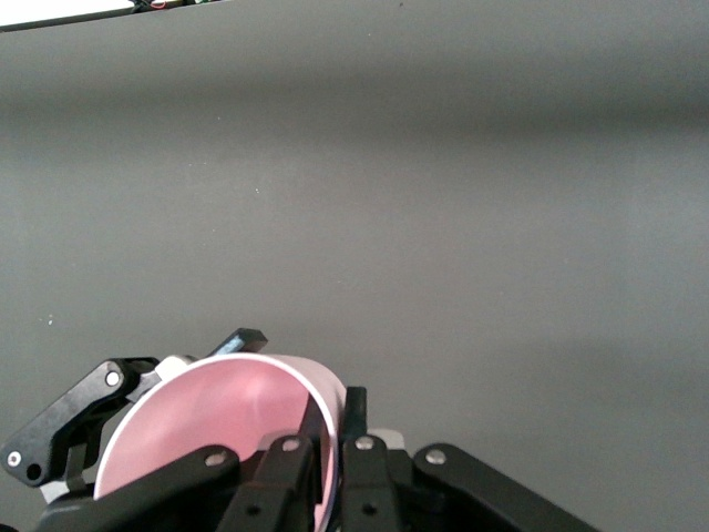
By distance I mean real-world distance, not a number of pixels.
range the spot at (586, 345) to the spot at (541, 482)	18.2 centimetres
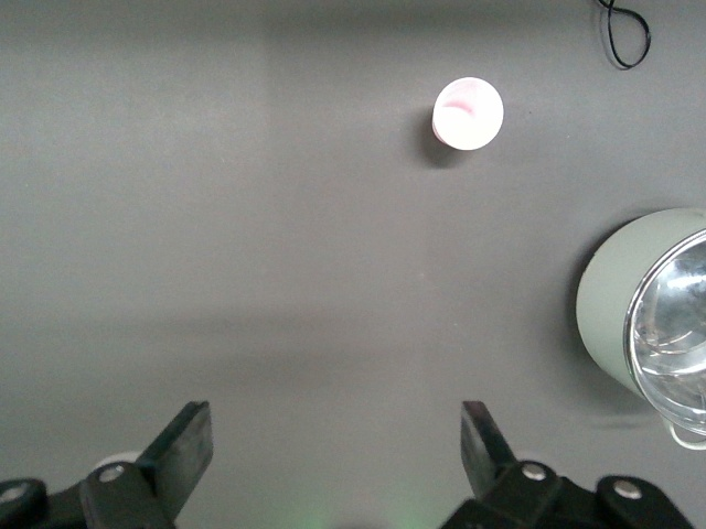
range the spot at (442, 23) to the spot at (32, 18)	51.5 centimetres
